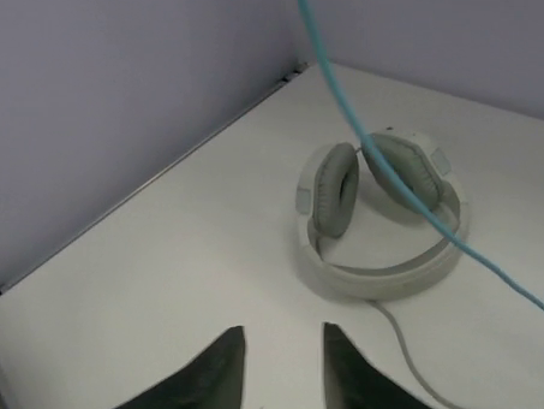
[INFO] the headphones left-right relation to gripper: Right.
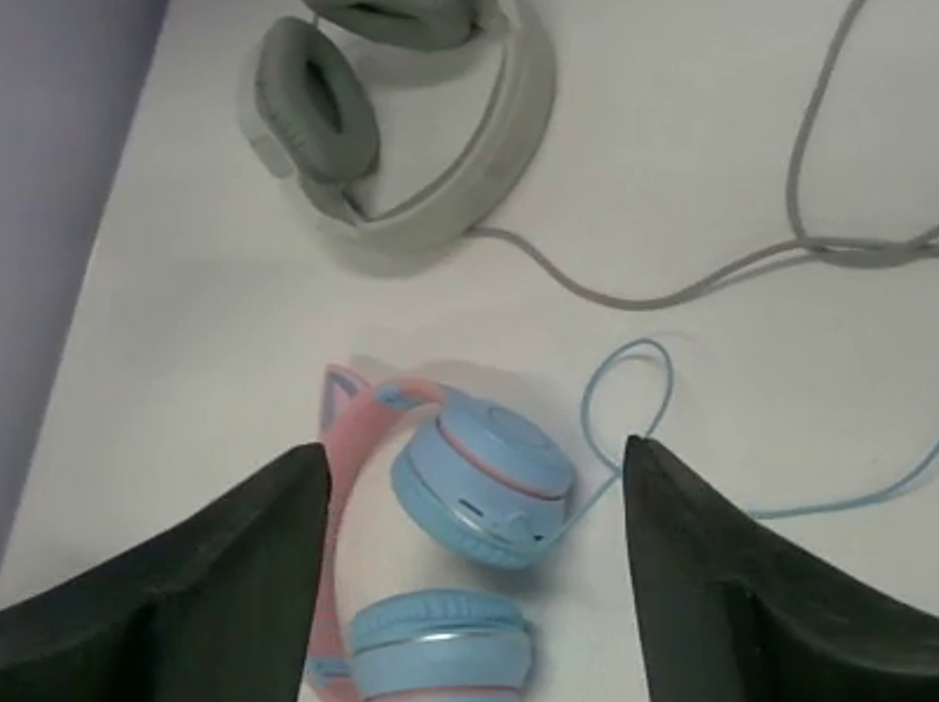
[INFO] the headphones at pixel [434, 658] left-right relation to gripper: Left.
